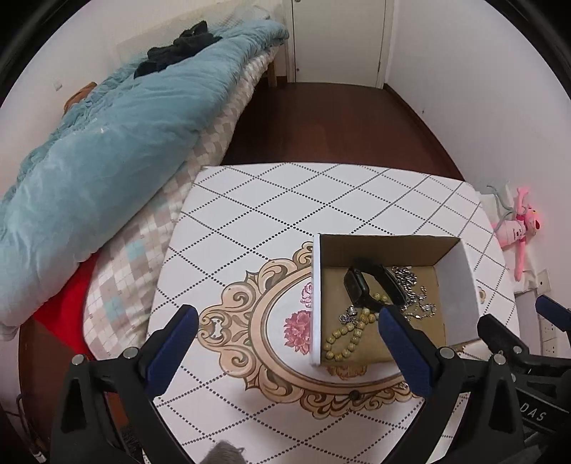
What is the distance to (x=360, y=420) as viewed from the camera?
6.53 inches

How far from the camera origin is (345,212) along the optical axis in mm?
301

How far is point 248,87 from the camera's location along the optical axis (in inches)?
25.76

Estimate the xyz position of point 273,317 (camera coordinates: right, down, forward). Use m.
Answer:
(-0.015, 0.083, 0.232)

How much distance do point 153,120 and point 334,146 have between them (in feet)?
3.273

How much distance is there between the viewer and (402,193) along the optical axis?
317 mm

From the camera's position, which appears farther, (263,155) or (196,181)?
(263,155)

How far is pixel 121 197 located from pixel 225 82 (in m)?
0.384

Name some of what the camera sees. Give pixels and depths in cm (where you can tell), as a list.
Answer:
- black smart band (375,282)
- tan bead bracelet (348,334)
- pink plush toy (521,228)
- white tablecloth (286,200): 31.6 cm
- teal duvet (107,150)
- open cardboard box (455,282): 19.7 cm

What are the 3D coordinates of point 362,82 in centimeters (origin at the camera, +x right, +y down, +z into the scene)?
(71.7, -151.2, 158.2)

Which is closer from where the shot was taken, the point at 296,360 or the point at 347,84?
the point at 296,360

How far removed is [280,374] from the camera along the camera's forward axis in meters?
0.200

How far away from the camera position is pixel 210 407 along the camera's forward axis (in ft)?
0.584

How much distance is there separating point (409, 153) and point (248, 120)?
3.365 ft

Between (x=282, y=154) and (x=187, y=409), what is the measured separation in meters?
1.094

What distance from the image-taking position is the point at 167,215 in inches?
12.19

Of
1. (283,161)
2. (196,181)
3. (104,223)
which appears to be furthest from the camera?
(283,161)

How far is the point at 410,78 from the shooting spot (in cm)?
111.9
